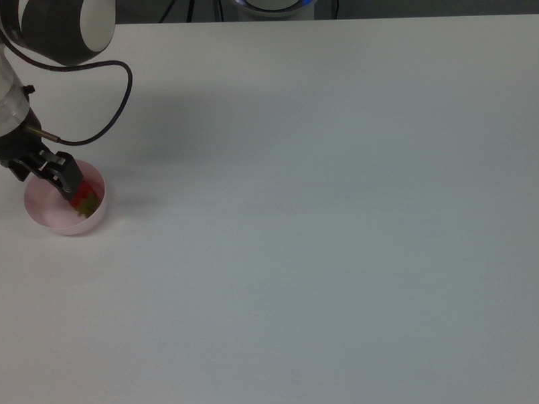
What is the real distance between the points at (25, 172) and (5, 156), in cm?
14.1
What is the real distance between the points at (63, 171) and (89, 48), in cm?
19.4
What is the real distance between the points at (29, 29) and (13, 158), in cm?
18.6
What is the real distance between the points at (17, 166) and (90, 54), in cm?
28.5
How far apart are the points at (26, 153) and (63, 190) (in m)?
0.10
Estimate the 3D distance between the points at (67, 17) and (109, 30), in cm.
5.1
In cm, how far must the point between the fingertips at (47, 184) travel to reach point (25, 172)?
3.5
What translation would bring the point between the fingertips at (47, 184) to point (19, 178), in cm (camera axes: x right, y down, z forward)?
-3.6, -0.8, -0.8
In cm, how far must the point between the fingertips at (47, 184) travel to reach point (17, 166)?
4.4
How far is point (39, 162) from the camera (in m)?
0.74
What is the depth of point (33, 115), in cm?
70.6
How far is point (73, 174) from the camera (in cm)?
77.0
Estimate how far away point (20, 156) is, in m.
0.71
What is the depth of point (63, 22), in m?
0.57
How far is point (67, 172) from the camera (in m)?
0.76
